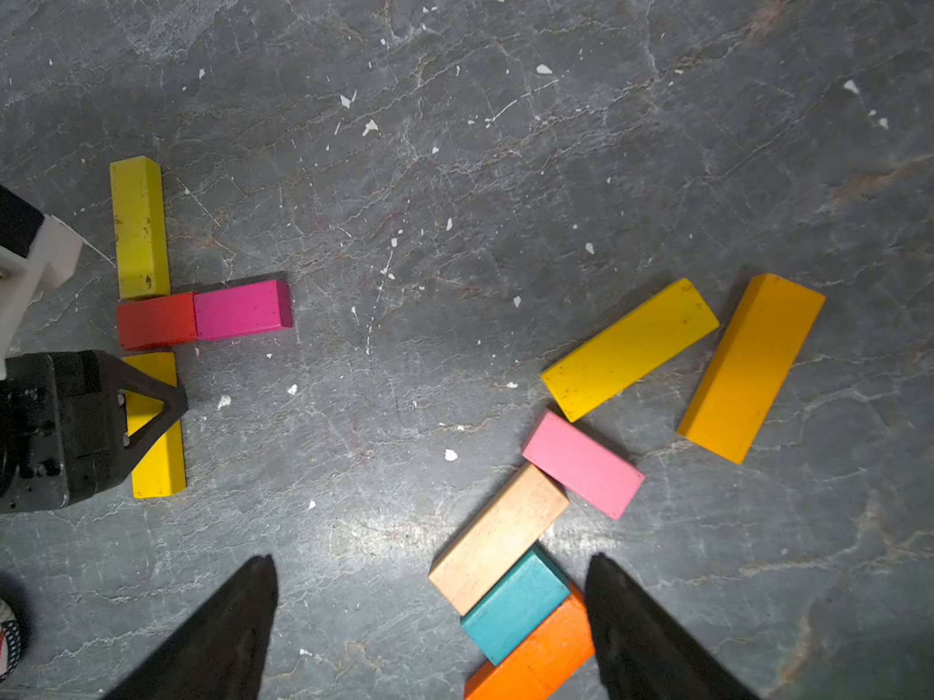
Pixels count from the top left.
the yellow block seen at (672, 319) left or right of hand = right
the pink block seen at (563, 450) horizontal side vs hand = right
wrist cam up-down from the gripper's centerline to the yellow block seen at (672, 319) = up by 0.007 m
